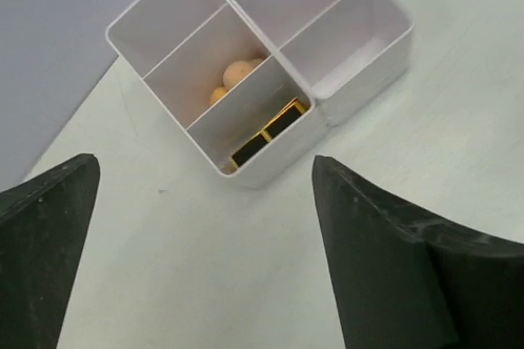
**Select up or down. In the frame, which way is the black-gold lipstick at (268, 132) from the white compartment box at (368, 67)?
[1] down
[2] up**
1

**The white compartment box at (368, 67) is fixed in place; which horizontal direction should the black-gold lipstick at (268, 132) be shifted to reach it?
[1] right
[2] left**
1

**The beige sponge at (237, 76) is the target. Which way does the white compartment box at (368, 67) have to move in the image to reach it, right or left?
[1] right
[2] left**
2

